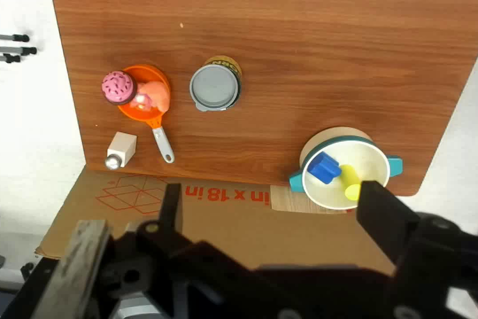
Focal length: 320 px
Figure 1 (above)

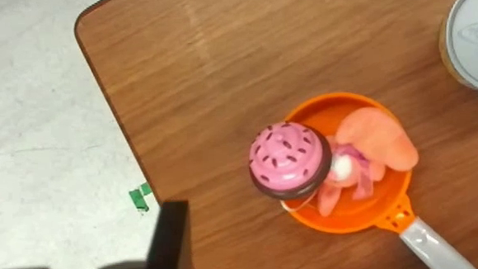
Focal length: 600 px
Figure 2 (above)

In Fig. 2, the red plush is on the right.
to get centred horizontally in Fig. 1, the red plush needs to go right.
